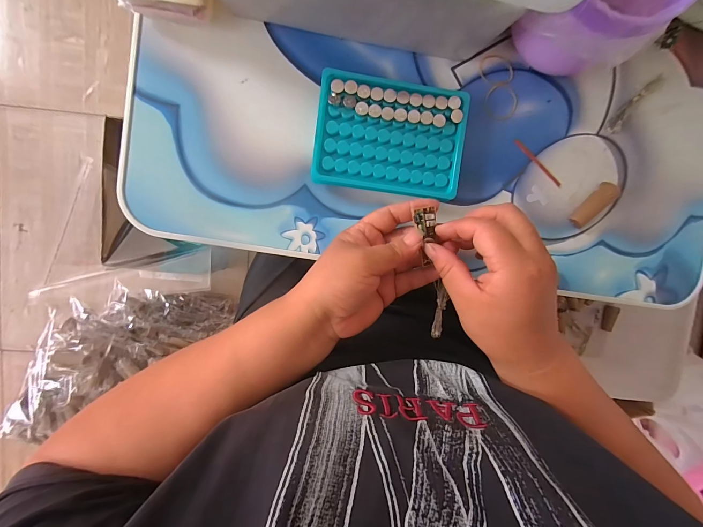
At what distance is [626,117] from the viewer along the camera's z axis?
0.988ft

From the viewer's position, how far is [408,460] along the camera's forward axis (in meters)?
0.169

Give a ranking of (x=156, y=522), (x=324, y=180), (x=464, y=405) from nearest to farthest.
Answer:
(x=156, y=522) < (x=464, y=405) < (x=324, y=180)

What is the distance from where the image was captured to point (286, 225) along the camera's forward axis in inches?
11.24

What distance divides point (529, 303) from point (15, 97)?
1145 mm

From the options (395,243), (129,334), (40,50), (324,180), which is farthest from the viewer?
(40,50)

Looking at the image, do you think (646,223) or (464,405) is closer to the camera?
(464,405)

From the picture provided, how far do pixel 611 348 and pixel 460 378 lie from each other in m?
0.580

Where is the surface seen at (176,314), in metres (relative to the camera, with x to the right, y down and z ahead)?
(-0.401, 0.116, 0.696)

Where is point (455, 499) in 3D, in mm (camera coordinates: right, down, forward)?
(54, 122, 158)

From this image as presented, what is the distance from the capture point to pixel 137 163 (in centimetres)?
27.0

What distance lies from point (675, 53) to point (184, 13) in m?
0.466

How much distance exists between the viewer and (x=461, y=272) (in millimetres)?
230

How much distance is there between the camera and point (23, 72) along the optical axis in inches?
28.89

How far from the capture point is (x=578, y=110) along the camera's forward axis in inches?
11.88

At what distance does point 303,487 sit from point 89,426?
169 millimetres

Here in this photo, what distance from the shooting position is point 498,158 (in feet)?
0.972

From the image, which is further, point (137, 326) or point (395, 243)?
point (137, 326)

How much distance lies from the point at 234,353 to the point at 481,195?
262mm

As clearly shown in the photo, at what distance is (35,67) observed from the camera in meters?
0.738

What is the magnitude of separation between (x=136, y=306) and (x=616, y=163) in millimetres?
815

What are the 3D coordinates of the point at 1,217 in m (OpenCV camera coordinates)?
(-0.861, -0.113, 0.749)

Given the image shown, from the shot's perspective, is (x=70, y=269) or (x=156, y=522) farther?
(x=70, y=269)
